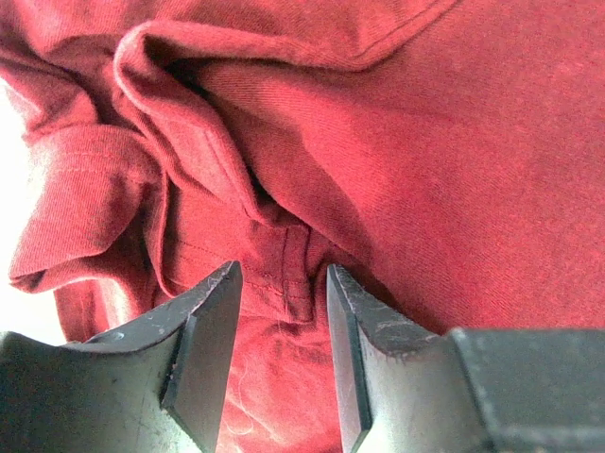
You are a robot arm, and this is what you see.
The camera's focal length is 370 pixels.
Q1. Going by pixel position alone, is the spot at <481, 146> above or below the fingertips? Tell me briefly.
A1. The spot at <481, 146> appears above the fingertips in the image.

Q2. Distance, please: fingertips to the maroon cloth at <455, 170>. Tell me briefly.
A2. From the end effector fingertips to the maroon cloth at <455, 170> it is 7.4 cm.

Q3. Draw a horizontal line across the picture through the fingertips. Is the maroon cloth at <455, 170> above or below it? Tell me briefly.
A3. The maroon cloth at <455, 170> appears above the fingertips in the picture.

